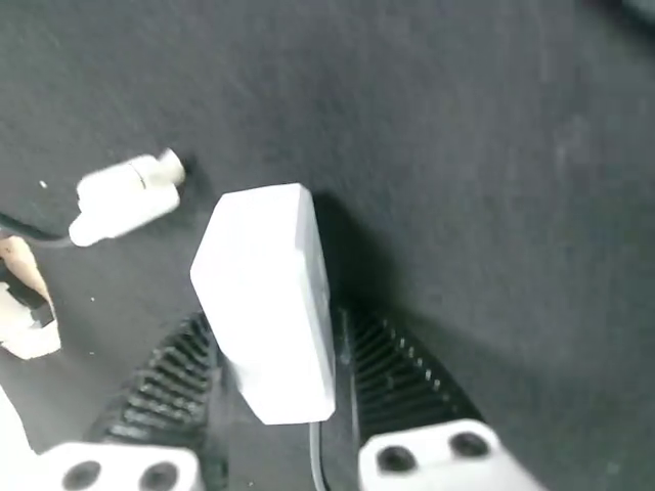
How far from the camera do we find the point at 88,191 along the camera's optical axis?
12.8 centimetres

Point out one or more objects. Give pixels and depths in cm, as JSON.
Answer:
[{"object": "white outlet socket", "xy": [268, 298], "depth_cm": 9.4}, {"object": "white two-prong plug", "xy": [127, 192], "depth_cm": 12.8}]

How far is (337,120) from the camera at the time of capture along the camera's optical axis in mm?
100

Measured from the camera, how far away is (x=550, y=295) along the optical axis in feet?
0.326

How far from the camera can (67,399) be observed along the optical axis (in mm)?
256

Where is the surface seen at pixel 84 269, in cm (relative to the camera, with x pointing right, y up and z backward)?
(-9.2, -1.2, -18.0)

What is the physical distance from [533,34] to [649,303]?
0.057 metres

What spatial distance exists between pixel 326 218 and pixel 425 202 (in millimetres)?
26

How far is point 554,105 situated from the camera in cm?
8.2

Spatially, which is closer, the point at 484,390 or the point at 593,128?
the point at 593,128

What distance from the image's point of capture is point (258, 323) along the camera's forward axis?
3.89 inches

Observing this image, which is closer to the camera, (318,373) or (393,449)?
(393,449)

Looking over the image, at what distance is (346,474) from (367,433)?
10.3 cm

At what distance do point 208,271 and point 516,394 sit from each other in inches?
3.28

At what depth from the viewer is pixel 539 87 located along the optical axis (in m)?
0.082

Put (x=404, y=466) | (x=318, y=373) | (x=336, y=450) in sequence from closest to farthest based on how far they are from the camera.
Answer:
(x=404, y=466)
(x=318, y=373)
(x=336, y=450)

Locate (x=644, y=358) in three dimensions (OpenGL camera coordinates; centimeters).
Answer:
(6.8, -2.5, -9.9)

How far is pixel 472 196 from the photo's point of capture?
3.76 inches
